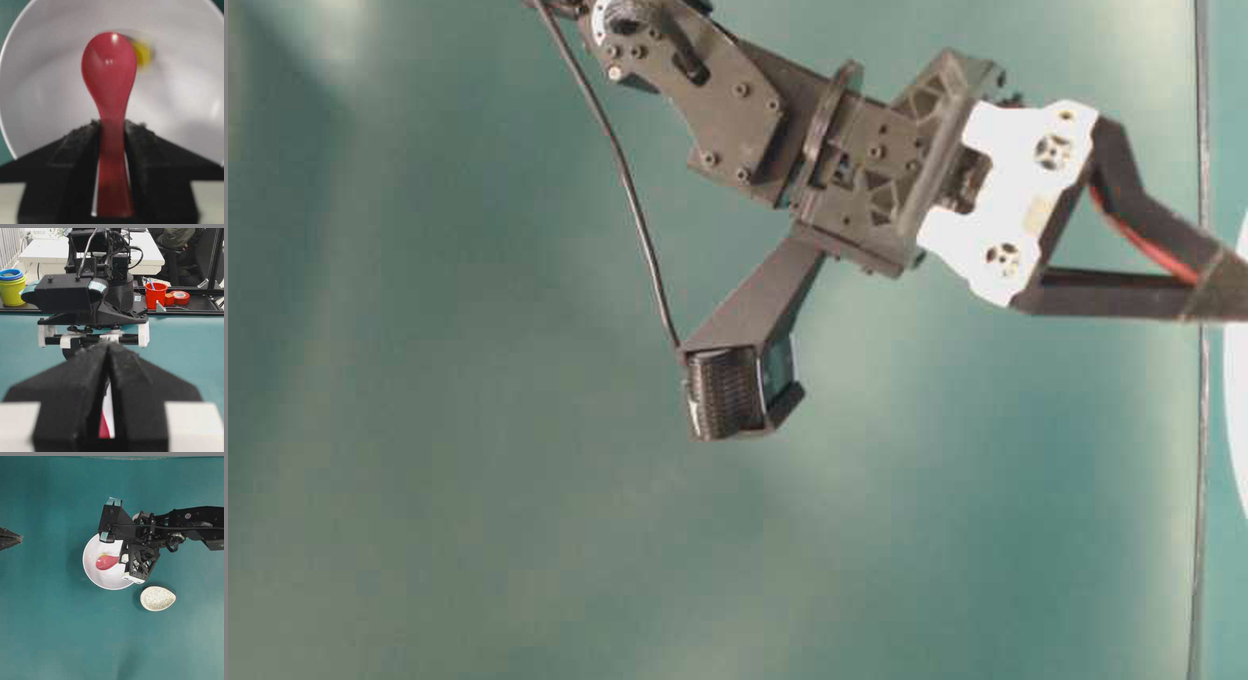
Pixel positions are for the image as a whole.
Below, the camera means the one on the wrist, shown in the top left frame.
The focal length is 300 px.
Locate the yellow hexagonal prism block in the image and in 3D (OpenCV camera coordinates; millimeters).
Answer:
(142, 52), at (23, -44, 227)

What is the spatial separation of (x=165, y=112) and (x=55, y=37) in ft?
0.320

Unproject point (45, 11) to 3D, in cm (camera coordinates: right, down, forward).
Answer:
(-4.3, -6.4, 19.6)

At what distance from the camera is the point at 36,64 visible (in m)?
0.214

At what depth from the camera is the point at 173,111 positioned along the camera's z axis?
22.7 centimetres

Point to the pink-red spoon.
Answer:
(109, 79)

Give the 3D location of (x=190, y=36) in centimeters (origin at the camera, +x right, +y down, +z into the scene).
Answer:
(5.3, -5.1, 20.3)

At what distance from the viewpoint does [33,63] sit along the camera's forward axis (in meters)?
0.213

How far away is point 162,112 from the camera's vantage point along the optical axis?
0.230 metres

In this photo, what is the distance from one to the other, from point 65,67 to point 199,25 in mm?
100

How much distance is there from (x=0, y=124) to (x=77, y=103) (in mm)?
62

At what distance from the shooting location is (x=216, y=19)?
175 mm

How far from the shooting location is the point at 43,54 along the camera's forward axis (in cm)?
21.6

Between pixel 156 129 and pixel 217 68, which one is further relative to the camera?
pixel 156 129

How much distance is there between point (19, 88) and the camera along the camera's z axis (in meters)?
0.207

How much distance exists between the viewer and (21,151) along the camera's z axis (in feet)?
0.655
